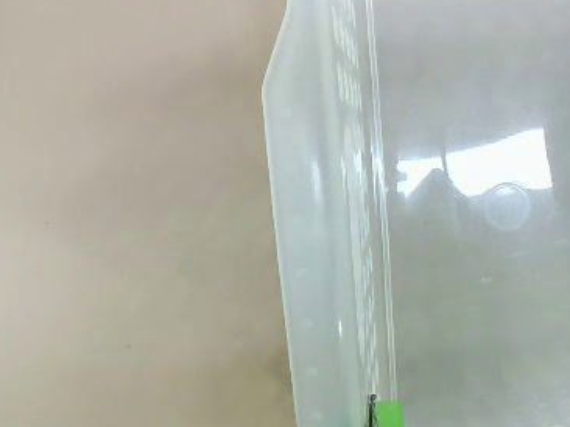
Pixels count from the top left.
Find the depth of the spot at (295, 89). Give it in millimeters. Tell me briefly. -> The spot at (295, 89) appears at a camera distance of 94 millimeters.
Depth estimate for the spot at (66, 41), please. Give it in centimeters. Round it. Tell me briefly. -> The spot at (66, 41) has a depth from the camera of 18 centimeters.
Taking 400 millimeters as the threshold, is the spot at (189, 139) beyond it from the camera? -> No.
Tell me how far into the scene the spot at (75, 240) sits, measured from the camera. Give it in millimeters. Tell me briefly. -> The z-distance from the camera to the spot at (75, 240) is 190 millimeters.
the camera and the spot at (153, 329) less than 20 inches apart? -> Yes.
